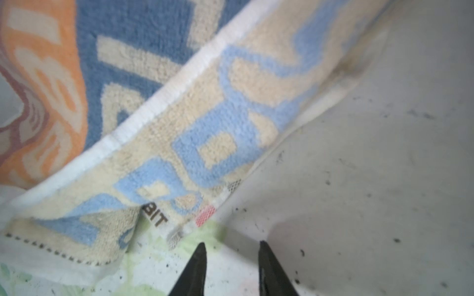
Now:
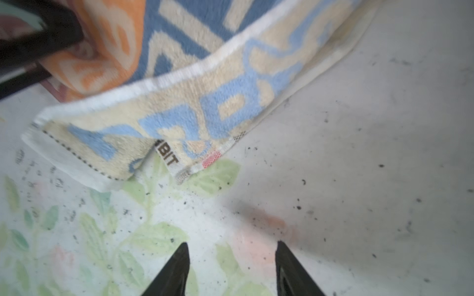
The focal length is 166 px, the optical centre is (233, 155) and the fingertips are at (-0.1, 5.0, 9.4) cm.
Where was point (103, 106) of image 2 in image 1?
[68, 181]
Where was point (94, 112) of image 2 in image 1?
[60, 192]
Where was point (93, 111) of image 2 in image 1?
[57, 191]
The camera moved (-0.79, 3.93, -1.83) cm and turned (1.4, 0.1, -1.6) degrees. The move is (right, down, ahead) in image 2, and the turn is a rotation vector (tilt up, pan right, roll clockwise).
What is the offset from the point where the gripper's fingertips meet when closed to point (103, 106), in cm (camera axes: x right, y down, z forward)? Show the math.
In image 1: (68, 181)
Lens distortion: small
Corrected for the turn = (68, 181) rotated by (-1.4, -0.1, 1.6) degrees = (66, 181)
Disparity in y = 181 − 106 = 75 px
Pixels from centre = 181 − 155 = 26 px
Depth = (focal length × move down − pixels from centre × move ahead) / disparity = (166 × 3.93 − 26 × (-1.83)) / 75 = (652.38 − (-47.58)) / 75 = 699.96 / 75 = 9.3 cm
Right of the camera ≈ -7.3 cm
Down from the camera ≈ -2.6 cm
From the fingertips = (right, down, depth) − fingertips = (-7.3, -2.6, 9.3) − (-0.1, 5.0, 9.4) = (-7.2, -7.6, -0.1) cm
Between the fingers? no
